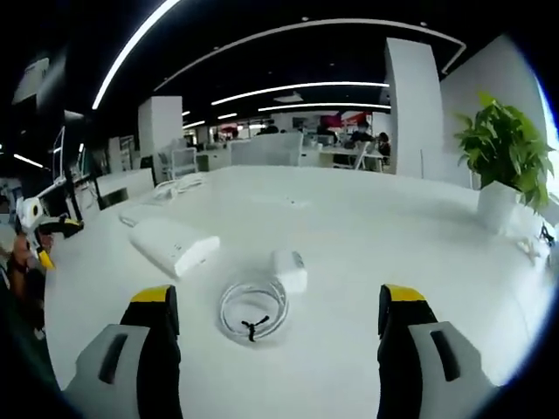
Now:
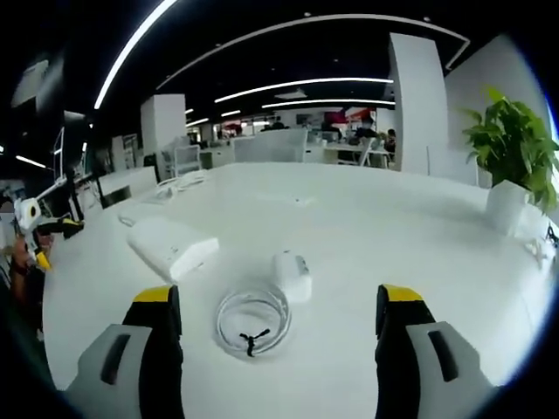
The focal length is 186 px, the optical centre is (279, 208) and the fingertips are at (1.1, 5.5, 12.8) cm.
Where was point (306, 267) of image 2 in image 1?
[301, 261]
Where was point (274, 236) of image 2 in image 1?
[271, 236]
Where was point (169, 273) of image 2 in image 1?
[173, 270]
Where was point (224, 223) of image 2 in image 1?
[223, 223]
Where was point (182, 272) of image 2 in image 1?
[187, 268]
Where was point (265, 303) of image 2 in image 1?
[264, 293]
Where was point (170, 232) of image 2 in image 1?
[172, 231]
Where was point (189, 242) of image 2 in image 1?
[191, 240]
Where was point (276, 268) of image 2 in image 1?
[274, 262]
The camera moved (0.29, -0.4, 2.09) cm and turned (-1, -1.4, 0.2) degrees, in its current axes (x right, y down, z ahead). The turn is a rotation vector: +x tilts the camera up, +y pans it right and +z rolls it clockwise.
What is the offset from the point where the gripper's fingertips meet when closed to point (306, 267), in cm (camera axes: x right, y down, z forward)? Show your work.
Match in image 1: (301, 261)
Lens distortion: small
Without the rotation = (301, 261) rotated by (1, 1.4, -0.2) degrees = (306, 258)
Parallax in y = 258 - 267 = -9 px, too small to triangulate
Depth by eye ~ 17.7 cm
Right of the camera ~ 2.7 cm
Down from the camera ~ 5.9 cm
From the fingertips = (right, down, depth) - fingertips = (2.7, 5.9, 17.7) - (1.1, 5.5, 12.8) = (1.6, 0.4, 4.9) cm
Would the fingertips close on that exact spot? no
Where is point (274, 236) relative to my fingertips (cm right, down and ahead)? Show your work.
Match in image 1: (271, 236)
Lens distortion: small
Without the rotation = (271, 236) rotated by (1, 1.4, -0.2) degrees = (276, 233)
Parallax in y = 233 - 236 = -3 px, too small to triangulate
Depth by eye ~ 29.3 cm
Right of the camera = (x - centre x) * depth / focal length = (274 - 279) * 29.3 / 186 = -0.8 cm
Down from the camera = (y - centre y) * depth / focal length = (236 - 208) * 29.3 / 186 = 4.4 cm
From the fingertips = (right, down, depth) - fingertips = (-0.8, 4.4, 29.3) - (1.1, 5.5, 12.8) = (-1.9, -1.1, 16.5) cm
Would the fingertips close on that exact spot? no
